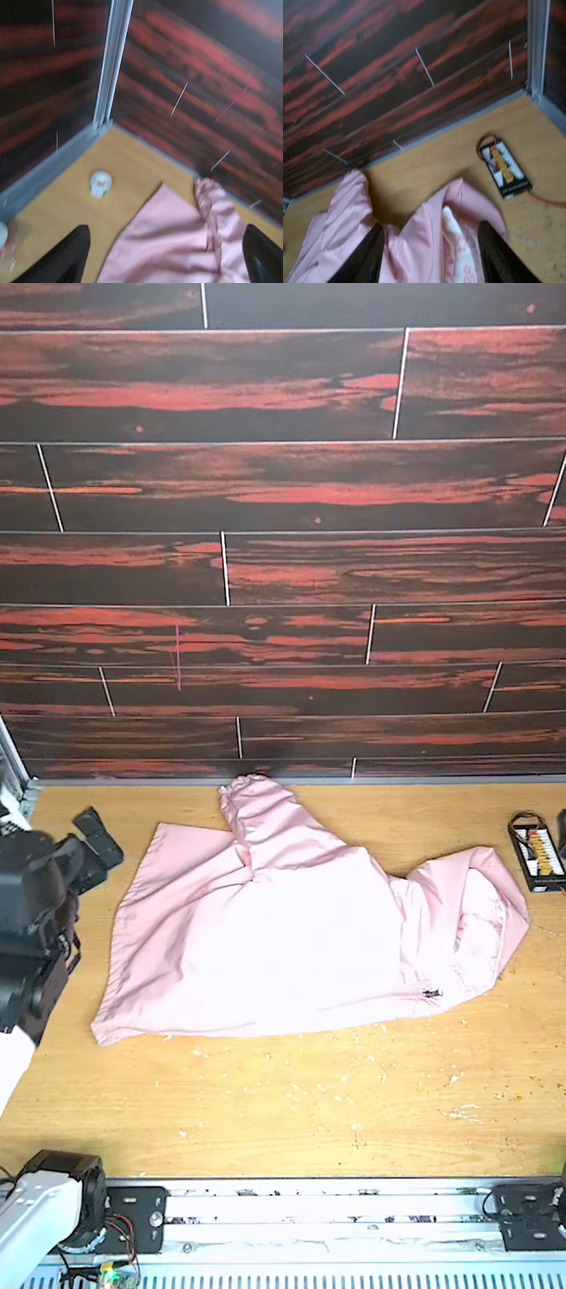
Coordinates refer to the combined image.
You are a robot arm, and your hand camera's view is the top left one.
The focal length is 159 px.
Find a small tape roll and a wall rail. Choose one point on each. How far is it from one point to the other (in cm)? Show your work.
Small tape roll: pixel (100, 183), depth ≈ 41.7 cm
Wall rail: pixel (28, 179), depth ≈ 41.9 cm
Gap in the image plane ≈ 19.1 cm
Depth gap = 41.9 - 41.7 = 0.2 cm
Total distance = √(gap in the image plane² + depth gap²) = √(19.1² + 0.2²) = 19.1 cm
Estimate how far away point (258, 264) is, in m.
0.08
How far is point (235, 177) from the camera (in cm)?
59.3
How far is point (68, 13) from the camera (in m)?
0.30
